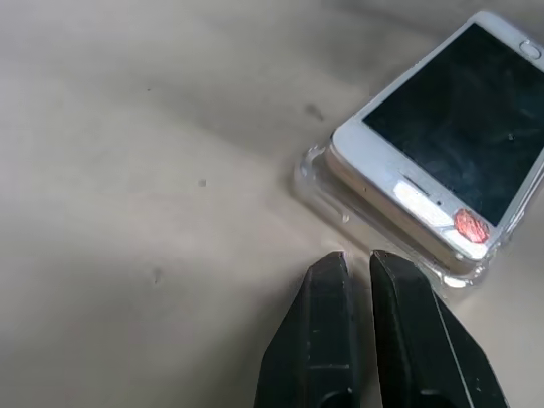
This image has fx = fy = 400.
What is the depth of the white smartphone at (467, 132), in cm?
12.9
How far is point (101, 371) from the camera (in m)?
0.076
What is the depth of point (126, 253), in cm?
9.1
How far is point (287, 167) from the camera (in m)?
0.118
